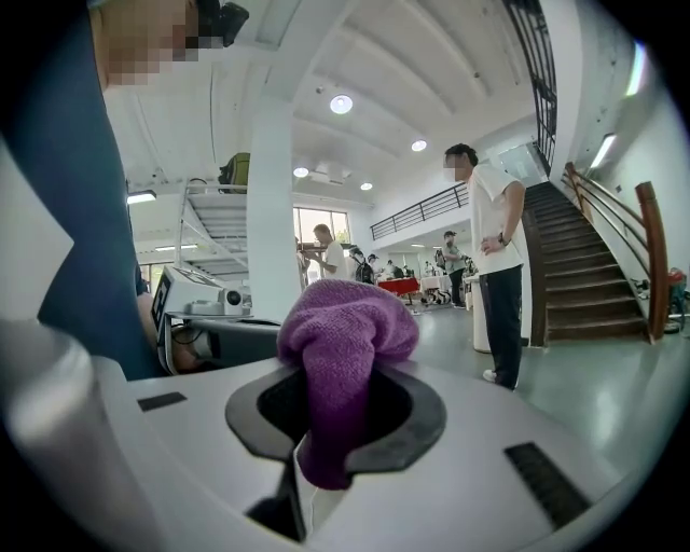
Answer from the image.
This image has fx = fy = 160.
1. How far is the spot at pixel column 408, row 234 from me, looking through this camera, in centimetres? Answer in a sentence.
The distance between the lens and the spot at pixel column 408, row 234 is 639.7 centimetres.
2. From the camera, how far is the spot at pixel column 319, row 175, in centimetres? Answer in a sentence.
The distance between the lens and the spot at pixel column 319, row 175 is 563.3 centimetres.
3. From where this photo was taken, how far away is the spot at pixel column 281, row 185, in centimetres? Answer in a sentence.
The range from the camera to the spot at pixel column 281, row 185 is 83.1 centimetres.
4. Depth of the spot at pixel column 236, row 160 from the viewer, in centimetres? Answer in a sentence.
The distance from the camera to the spot at pixel column 236, row 160 is 87.0 centimetres.
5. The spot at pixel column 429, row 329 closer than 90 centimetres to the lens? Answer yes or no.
No.
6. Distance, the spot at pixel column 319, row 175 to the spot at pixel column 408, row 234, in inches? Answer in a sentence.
Measured in 3D, the distance from the spot at pixel column 319, row 175 to the spot at pixel column 408, row 234 is 166.3 inches.
